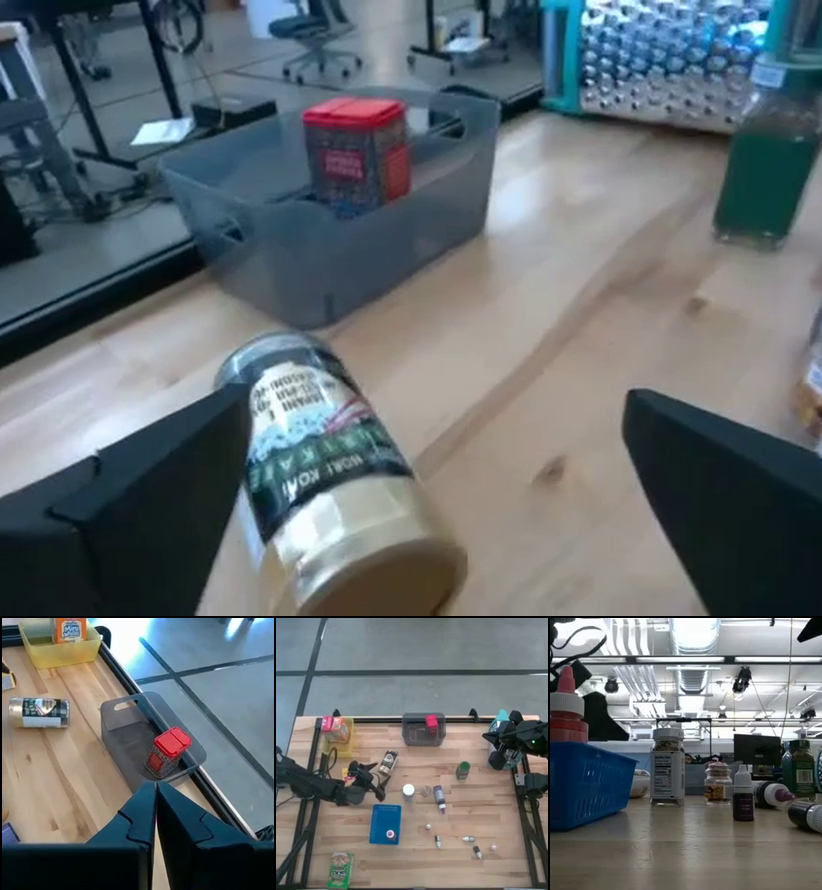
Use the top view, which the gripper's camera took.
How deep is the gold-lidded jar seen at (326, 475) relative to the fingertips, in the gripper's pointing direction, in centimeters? 4 centimeters
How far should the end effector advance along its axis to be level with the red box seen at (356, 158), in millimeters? 294 millimeters
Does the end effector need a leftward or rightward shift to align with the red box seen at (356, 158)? left
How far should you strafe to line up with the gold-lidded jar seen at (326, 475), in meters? left 0.03 meters
